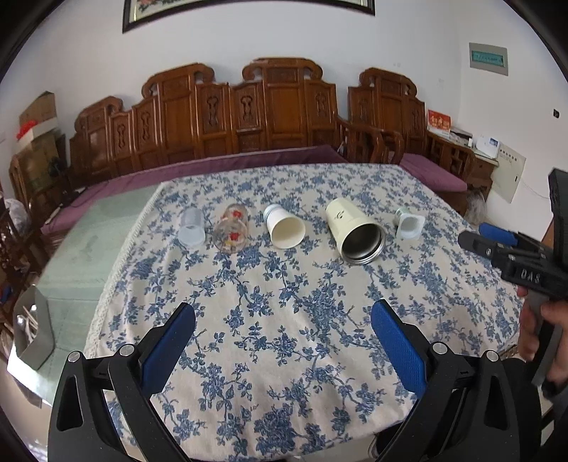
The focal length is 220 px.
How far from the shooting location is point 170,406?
19.7 cm

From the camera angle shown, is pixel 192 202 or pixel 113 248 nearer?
pixel 113 248

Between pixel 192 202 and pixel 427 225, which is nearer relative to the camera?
pixel 427 225

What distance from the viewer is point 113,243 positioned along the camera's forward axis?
18.13 inches

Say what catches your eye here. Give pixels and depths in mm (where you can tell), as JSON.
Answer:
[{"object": "carved wooden bench", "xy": [248, 117], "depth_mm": 1232}, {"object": "floral tablecloth", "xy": [284, 320], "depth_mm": 315}, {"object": "metal utensil holder", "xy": [32, 326]}, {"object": "small white yogurt pot", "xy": [409, 223], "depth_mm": 438}, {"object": "white paper cup", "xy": [284, 227], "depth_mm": 416}, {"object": "cream steel-lined tumbler", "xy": [355, 231]}]

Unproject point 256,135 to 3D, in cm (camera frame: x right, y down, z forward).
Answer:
(-17.5, -68.3, 128.0)

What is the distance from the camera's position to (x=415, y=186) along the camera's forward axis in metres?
0.690

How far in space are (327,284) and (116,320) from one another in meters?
0.390

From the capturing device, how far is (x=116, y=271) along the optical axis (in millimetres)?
381

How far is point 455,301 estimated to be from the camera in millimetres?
312

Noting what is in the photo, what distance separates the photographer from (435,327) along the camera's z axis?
279 millimetres

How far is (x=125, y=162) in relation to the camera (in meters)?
1.193

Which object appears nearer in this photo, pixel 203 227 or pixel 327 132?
pixel 203 227

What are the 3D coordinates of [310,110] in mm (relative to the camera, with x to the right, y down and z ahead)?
(174, -867, 1251)

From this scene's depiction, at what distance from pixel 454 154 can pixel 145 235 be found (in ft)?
5.871

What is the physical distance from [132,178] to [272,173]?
103.6 cm

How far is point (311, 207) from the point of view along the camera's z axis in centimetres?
55.9

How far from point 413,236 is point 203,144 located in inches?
51.50
